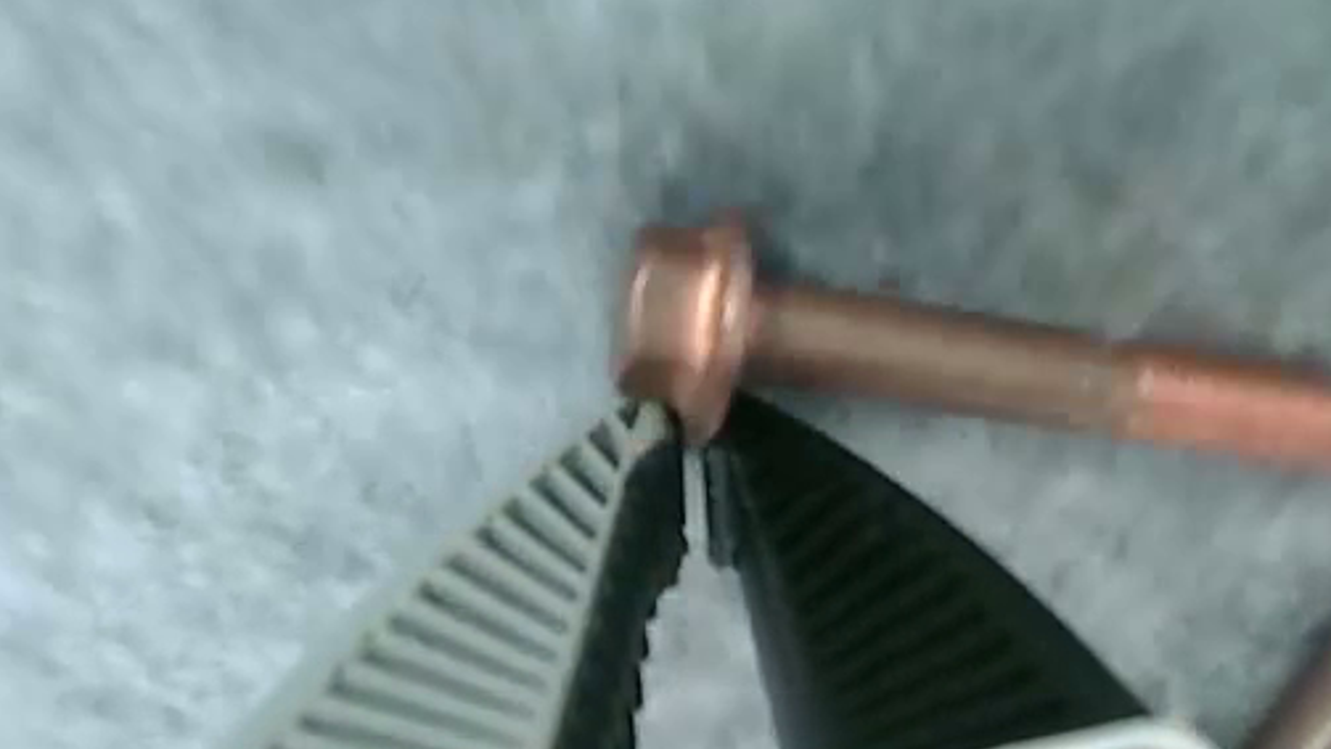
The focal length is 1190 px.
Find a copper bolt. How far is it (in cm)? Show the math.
Position in the image: (998, 369)
Endpoints: (623, 305), (1260, 463)
Size in pixels = √((1260 - 623)² + (463 - 305)²) = 656 px
True size ≈ 6.3 cm
Depth = focal length × true size / size in pixels = 1190 × 6.3 / 656 = 11.4 cm
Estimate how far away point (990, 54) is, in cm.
9.4
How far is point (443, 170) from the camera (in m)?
0.099
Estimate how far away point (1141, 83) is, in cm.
9.6
